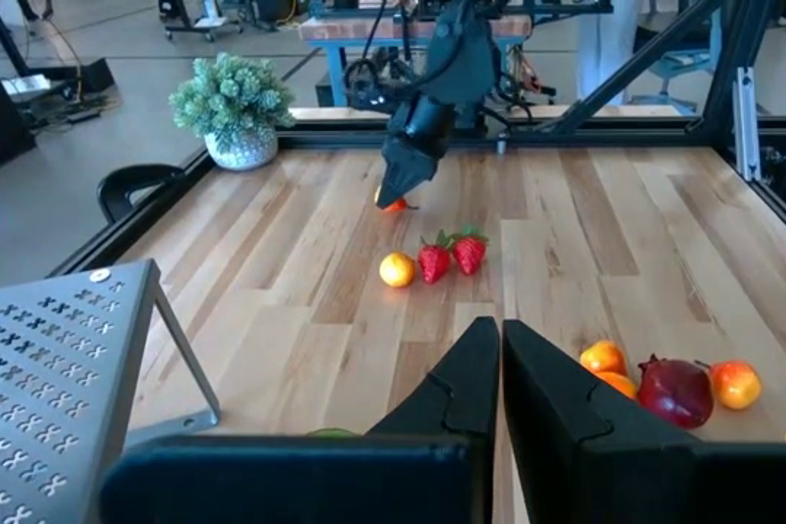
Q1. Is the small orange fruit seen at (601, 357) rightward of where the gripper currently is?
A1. yes

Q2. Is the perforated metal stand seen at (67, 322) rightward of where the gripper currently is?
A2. no

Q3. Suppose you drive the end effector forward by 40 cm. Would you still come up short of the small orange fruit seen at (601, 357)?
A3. no

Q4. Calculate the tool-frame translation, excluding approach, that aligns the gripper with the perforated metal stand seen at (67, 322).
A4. left 19.4 cm; down 4.6 cm

